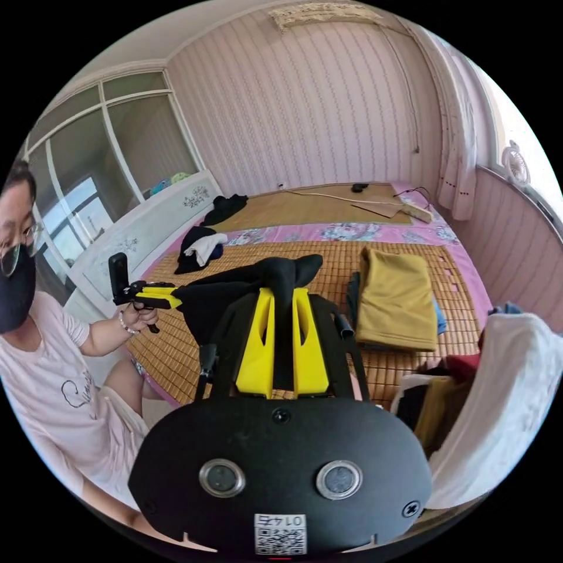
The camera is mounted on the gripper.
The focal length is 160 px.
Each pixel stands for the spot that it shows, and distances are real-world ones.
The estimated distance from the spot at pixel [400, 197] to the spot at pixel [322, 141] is 880 mm.
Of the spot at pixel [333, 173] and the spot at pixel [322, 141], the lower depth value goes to the spot at pixel [322, 141].
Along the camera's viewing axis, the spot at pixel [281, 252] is 800 mm out.
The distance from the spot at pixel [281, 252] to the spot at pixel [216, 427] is 791 mm.
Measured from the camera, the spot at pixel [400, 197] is 907 mm away.
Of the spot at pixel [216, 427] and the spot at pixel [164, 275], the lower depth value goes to the spot at pixel [216, 427].
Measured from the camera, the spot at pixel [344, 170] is 1290 mm away.
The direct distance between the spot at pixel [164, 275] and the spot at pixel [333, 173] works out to 1739 mm.
